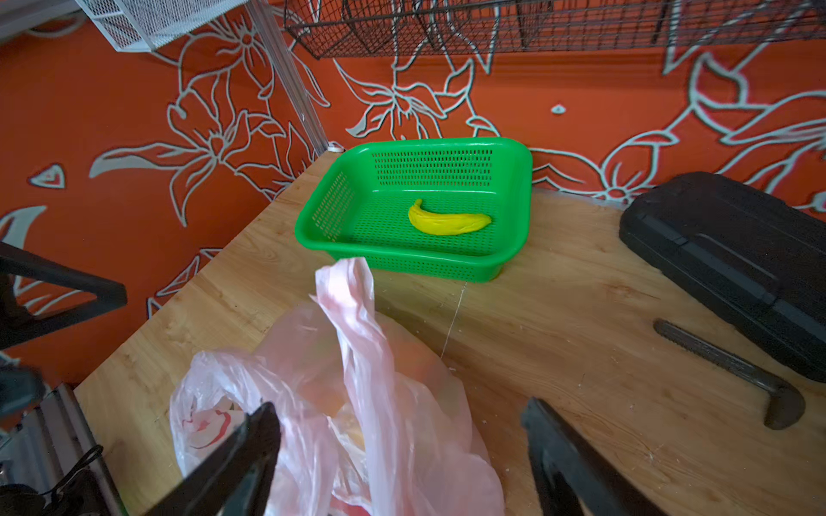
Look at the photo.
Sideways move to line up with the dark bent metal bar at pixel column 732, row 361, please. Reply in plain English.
It comes to 0.363 metres right.
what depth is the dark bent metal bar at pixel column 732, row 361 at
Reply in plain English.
It's 0.315 metres away.
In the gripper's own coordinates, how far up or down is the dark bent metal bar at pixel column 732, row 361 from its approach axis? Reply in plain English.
It's 0.157 metres down in the gripper's frame.
